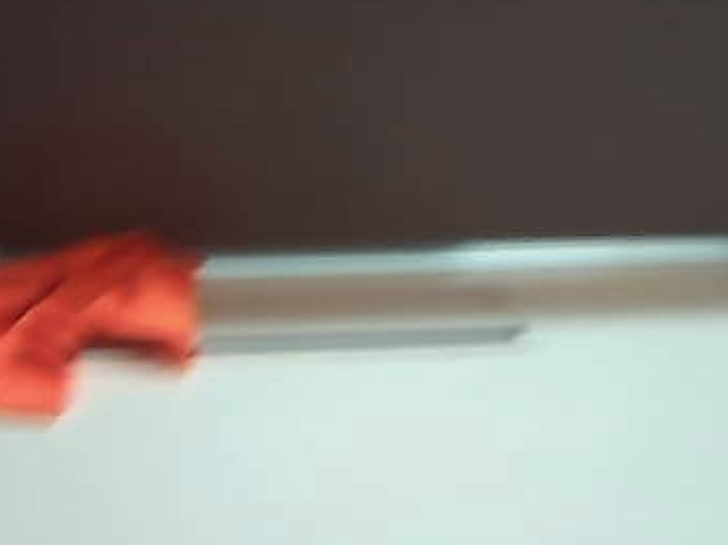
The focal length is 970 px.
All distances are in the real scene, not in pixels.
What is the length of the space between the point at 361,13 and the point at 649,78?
221 millimetres

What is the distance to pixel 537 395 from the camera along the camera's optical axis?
0.57 m

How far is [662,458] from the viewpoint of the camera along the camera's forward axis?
506 mm

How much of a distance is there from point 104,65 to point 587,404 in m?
0.40

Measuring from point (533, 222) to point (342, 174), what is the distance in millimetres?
156

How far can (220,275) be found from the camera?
2.481 feet

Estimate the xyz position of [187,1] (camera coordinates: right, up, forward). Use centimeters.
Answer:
(-11.9, 18.4, 66.8)

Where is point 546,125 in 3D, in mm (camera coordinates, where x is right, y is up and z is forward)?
(137, 110, 732)

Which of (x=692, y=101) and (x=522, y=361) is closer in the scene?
(x=522, y=361)

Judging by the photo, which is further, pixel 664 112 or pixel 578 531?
pixel 664 112

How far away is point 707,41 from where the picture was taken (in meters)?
0.72

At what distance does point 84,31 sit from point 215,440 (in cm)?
31.4

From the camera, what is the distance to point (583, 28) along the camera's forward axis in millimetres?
709

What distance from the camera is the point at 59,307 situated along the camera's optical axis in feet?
2.06

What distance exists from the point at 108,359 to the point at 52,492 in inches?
5.94

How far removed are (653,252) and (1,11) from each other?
0.54 meters

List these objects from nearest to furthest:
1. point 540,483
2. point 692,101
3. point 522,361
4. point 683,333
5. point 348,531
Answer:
1. point 348,531
2. point 540,483
3. point 522,361
4. point 683,333
5. point 692,101

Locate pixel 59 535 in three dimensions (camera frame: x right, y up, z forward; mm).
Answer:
(-136, -118, 435)

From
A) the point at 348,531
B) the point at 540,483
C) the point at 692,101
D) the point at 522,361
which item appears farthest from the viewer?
the point at 692,101

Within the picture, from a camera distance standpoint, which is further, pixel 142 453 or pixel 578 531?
pixel 142 453

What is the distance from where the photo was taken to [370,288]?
73.6 cm

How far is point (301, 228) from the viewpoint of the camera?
0.74 m

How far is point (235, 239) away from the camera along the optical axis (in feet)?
2.41
